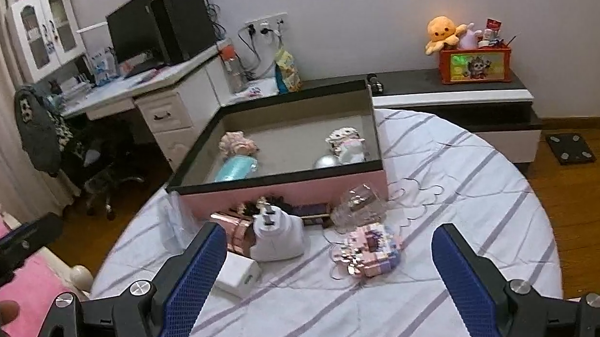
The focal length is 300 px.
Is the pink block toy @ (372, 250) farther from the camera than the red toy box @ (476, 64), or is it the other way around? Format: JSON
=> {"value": "red toy box"}
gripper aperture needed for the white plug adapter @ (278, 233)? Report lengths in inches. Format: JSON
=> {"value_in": 2.0}
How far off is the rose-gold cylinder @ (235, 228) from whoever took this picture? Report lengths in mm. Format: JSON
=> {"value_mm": 296}
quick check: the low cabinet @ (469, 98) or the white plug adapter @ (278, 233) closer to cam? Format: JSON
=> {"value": "white plug adapter"}
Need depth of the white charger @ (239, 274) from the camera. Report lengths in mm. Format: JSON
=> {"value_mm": 266}
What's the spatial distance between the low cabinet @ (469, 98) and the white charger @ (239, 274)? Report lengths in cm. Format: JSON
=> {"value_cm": 111.4}
